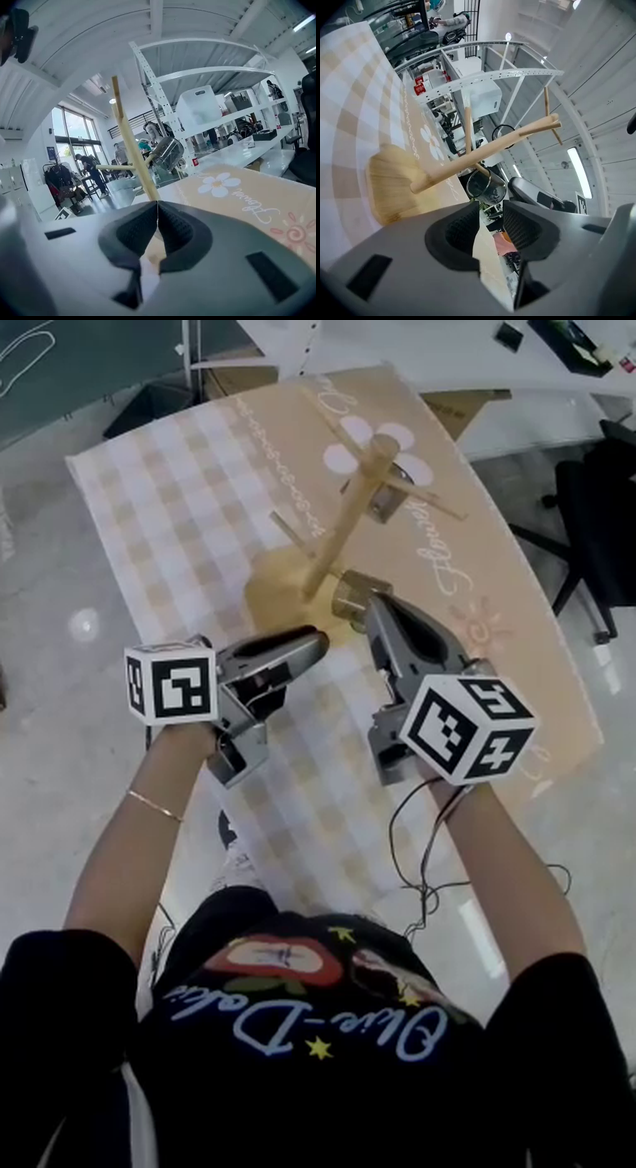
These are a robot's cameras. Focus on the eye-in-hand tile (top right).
The spot at pixel 511,120: less than 2 ft from camera? (Y/N)
Answer:
N
Has the spot at pixel 523,165 got more than 20 ft of space between it and the camera? (Y/N)
Answer:
N
How far off is the mug tree at 483,147 from whoever took this picture? (Unit: feet)
Answer:
0.5
How far does the camera sit from the spot at pixel 556,92? (Unit: feet)
Answer:
3.6
Would you say the spot at pixel 435,173 lies more than 0.7 ft from where the camera is? (Y/N)
Answer:
N
If I'm looking through this camera, how far away is the spot at pixel 556,179? (Unit: feet)
Answer:
7.4
What depth does the camera see the spot at pixel 568,177 at? (Unit: feet)
Answer:
5.8
